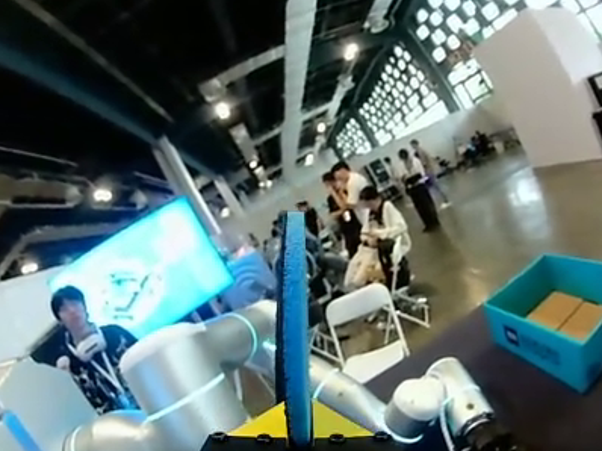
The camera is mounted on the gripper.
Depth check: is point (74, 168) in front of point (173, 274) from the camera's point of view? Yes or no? no
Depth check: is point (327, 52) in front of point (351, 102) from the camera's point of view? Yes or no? yes
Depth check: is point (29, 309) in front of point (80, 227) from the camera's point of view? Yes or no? yes
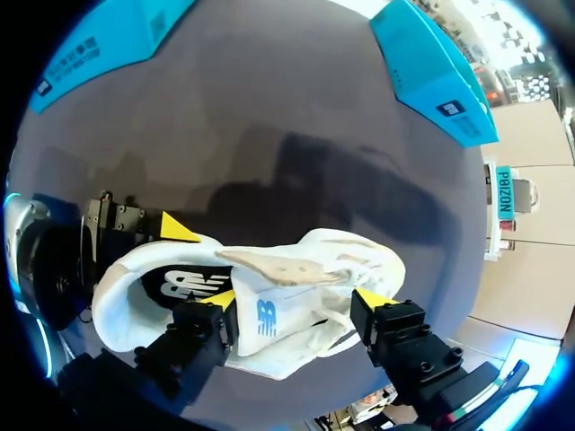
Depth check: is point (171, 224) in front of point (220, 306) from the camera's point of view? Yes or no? no
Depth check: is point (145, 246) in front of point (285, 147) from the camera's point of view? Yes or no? yes
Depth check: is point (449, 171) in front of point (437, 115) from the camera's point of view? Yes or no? no
